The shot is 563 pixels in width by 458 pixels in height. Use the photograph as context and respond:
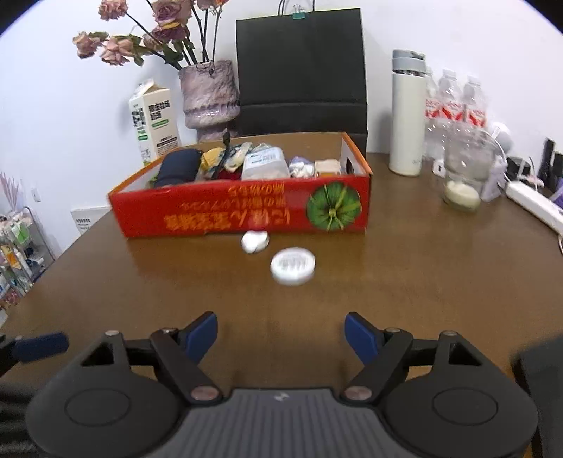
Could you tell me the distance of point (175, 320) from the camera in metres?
0.203

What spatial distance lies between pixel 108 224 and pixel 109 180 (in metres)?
0.566

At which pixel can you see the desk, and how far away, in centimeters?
(422, 282), 21.4 centimeters

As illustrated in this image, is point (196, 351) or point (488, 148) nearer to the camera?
point (196, 351)

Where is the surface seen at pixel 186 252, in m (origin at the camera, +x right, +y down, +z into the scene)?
(-0.108, 0.000, 0.282)

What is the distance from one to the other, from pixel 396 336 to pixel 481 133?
22.64 inches

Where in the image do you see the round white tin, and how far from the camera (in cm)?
[293,266], 23.4 cm

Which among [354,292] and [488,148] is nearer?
[354,292]

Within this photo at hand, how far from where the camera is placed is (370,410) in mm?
49

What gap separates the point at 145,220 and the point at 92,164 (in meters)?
0.763

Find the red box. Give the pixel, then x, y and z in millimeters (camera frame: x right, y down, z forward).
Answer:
[246,208], at (-37, -47, 271)

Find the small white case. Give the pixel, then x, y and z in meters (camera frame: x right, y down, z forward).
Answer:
[255,241], at (-0.028, -0.011, 0.271)

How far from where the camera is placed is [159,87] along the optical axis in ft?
1.350

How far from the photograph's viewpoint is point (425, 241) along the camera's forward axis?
0.262m

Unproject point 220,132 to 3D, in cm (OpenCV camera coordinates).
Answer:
(-13.5, -26.0, 51.4)

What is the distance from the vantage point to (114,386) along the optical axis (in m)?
0.050

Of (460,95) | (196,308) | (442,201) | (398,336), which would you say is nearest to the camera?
(398,336)

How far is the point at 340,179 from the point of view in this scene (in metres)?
0.241

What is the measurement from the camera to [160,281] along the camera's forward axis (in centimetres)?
24.6

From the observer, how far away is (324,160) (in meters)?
0.444

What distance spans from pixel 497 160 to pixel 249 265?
0.464 meters
